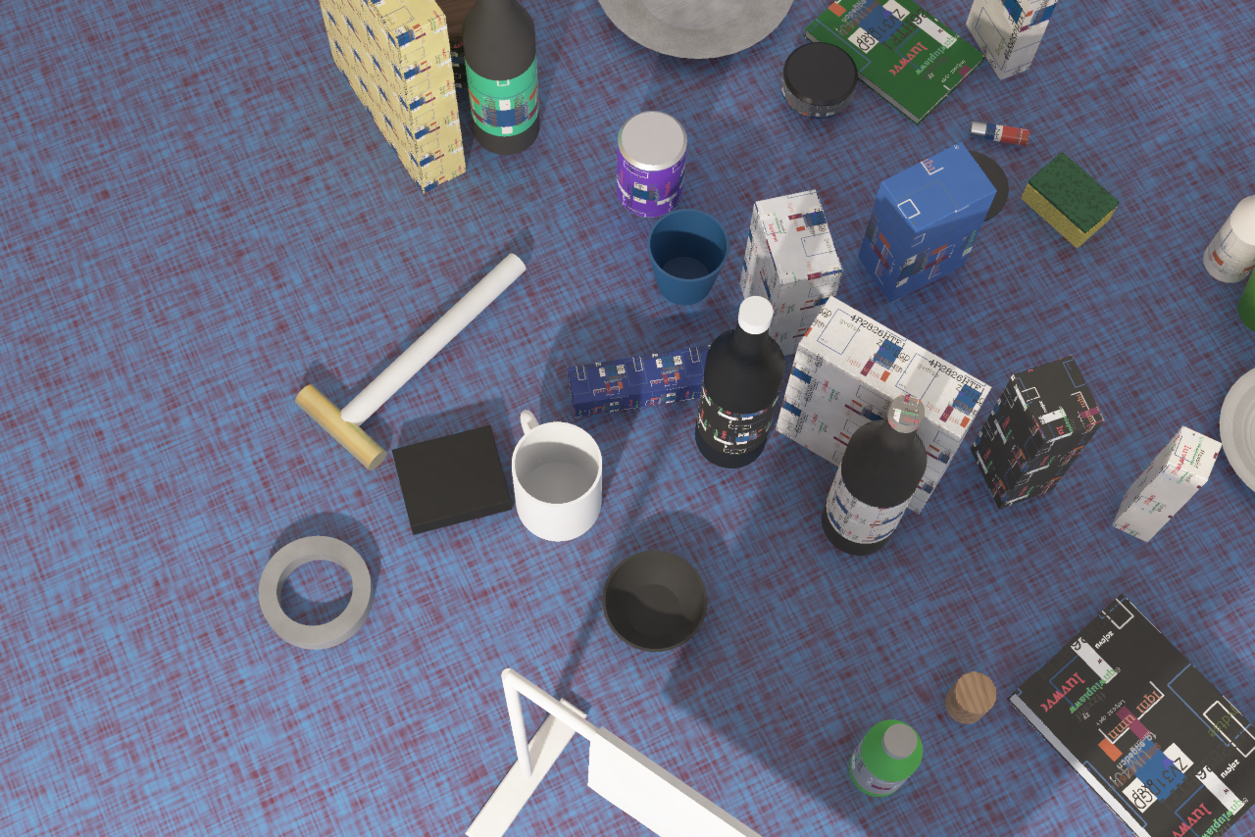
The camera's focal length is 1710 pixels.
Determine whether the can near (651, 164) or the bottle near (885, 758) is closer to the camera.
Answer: The bottle is the nearer one.
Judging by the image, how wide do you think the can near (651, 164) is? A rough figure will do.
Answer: I'd estimate 7 cm.
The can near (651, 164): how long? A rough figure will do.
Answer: Around 12 cm, longest side.
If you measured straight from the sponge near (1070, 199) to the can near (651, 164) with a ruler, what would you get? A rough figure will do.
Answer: The distance is about 47 cm.
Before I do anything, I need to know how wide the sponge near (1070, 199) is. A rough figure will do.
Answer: Roughly 9 cm.
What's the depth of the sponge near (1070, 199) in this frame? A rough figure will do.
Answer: 188 cm.
